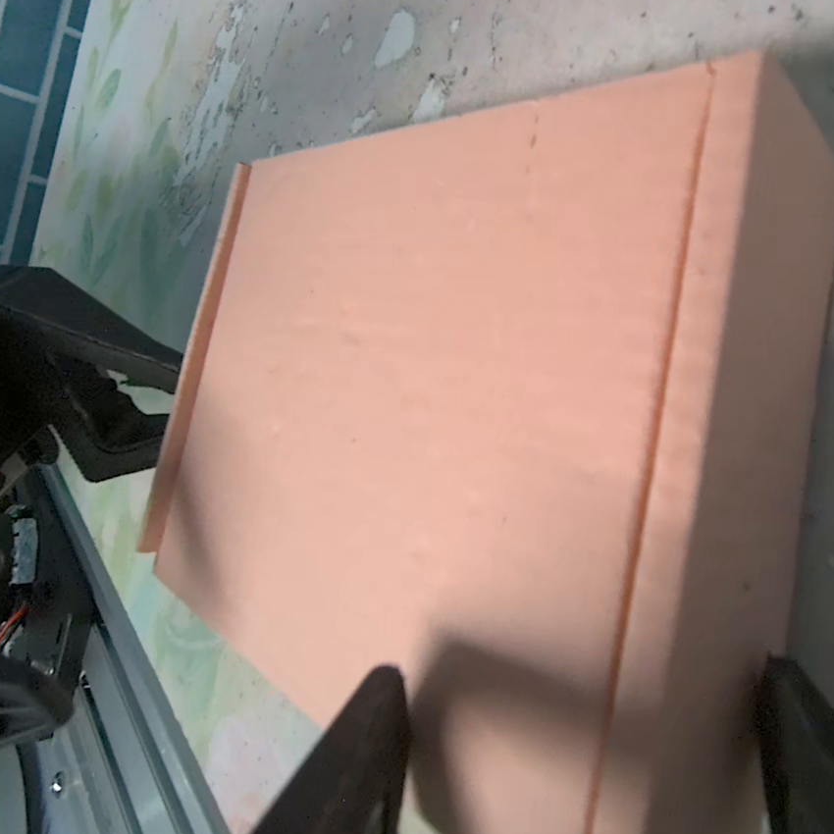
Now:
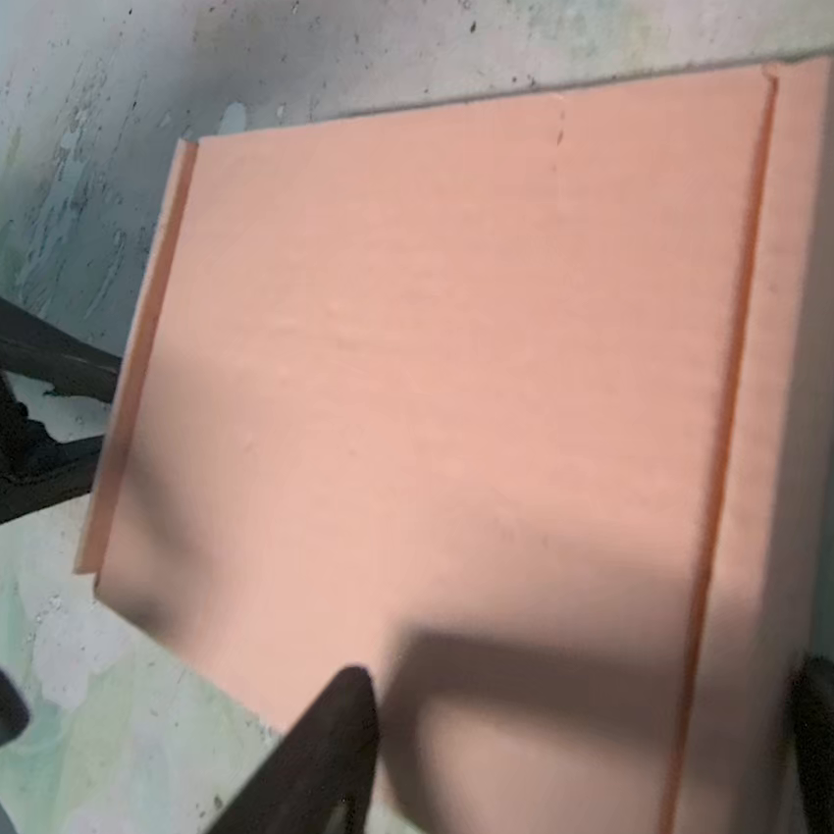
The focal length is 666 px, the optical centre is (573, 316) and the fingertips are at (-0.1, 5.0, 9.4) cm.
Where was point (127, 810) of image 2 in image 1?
[276, 735]
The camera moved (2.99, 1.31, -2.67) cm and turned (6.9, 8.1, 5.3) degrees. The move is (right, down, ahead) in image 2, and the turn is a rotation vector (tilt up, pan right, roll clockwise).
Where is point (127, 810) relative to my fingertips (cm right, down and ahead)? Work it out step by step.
In image 1: (276, 735)
Lens distortion: small
With the camera's turn undone = (276, 735) rotated by (-6.9, -8.1, -5.3) degrees = (171, 934)
Shift in y = 934 - 810 = 124 px
Pixels from centre = 934 - 316 = 618 px
Depth = (focal length * move down - pixels from centre * move ahead) / shift = (666 * 1.31 - 618 * (-2.67)) / 124 = (872.46 - (-1650.06)) / 124 = 2522.52 / 124 = 20.3 cm
Right of the camera ≈ -13.7 cm
Down from the camera ≈ 14.1 cm
From the fingertips = (right, down, depth) - fingertips = (-13.7, 14.1, 20.3) - (-0.1, 5.0, 9.4) = (-13.6, 9.1, 10.9) cm
Between the fingers? no
